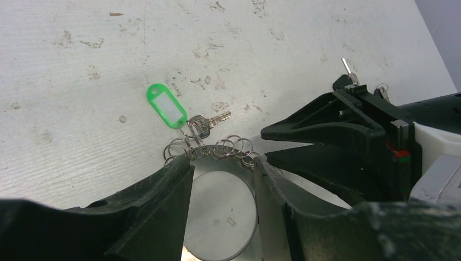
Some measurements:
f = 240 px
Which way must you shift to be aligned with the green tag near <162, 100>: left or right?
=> Left
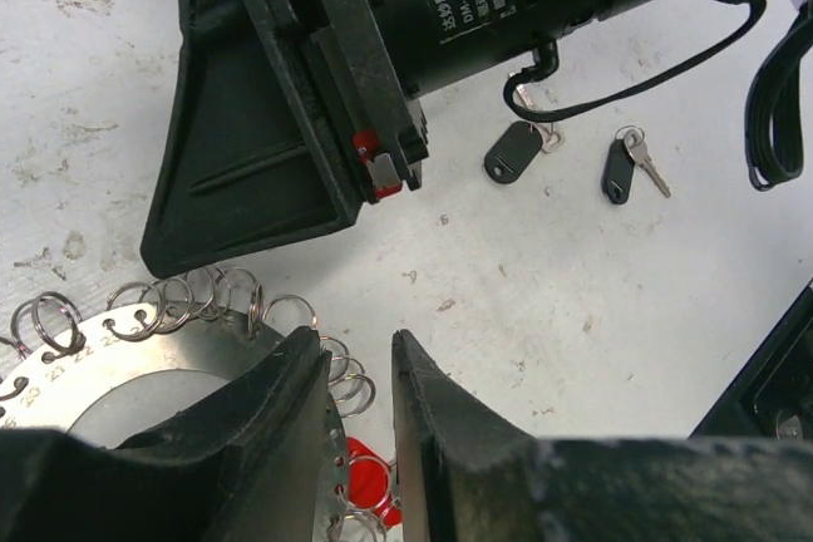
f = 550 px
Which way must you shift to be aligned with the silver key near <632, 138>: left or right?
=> Right
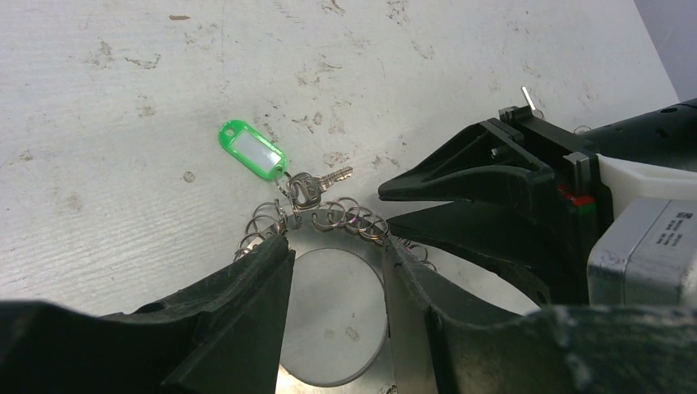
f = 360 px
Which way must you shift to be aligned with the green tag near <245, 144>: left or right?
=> Left
